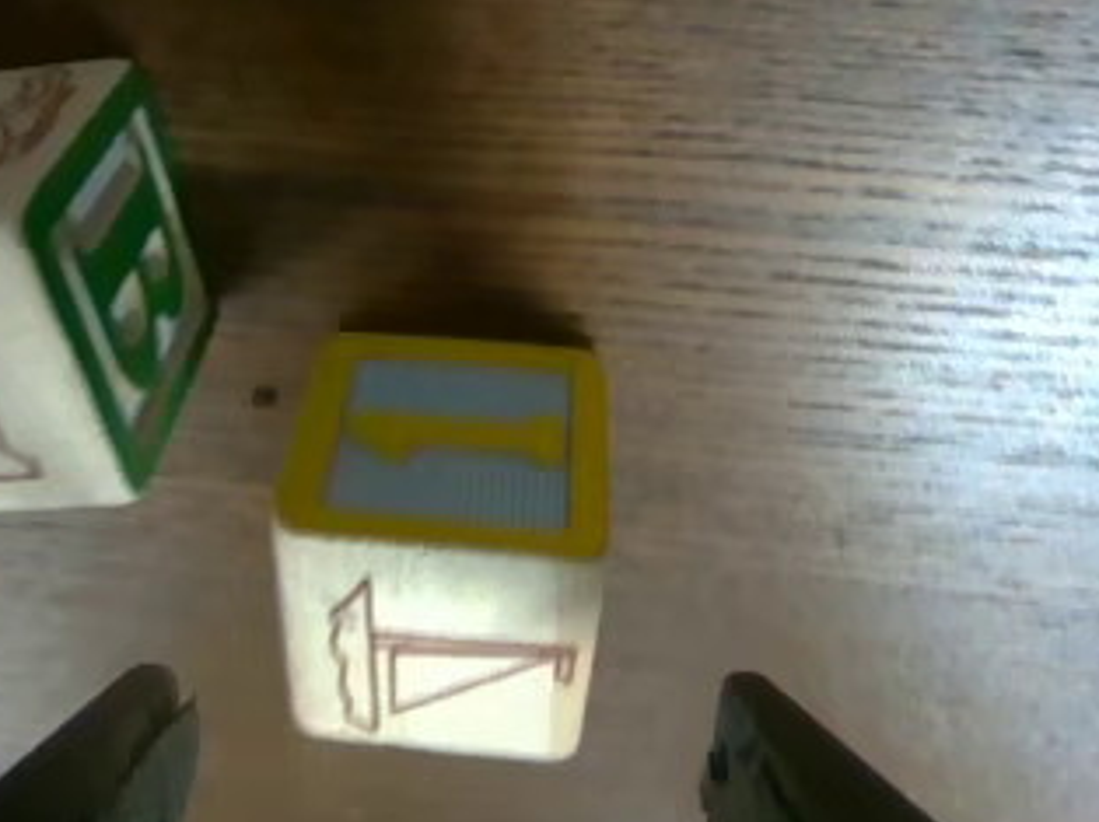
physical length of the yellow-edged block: 4 centimeters
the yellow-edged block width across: 3 centimeters
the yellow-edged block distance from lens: 10 centimeters
